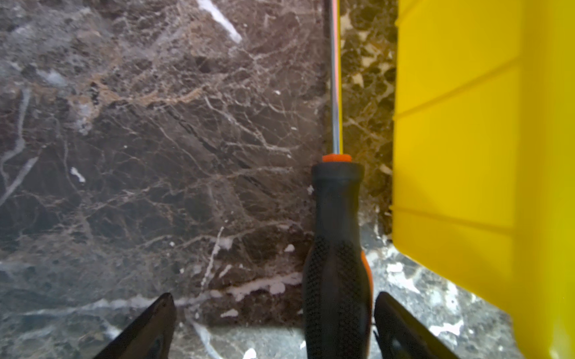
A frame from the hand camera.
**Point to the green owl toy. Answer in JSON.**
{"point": null}

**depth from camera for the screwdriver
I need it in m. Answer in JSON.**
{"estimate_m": 0.09}

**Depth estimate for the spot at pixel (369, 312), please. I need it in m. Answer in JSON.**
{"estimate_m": 0.09}

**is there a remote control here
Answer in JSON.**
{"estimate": false}

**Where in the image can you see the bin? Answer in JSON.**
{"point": [476, 158]}

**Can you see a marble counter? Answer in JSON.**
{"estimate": true}

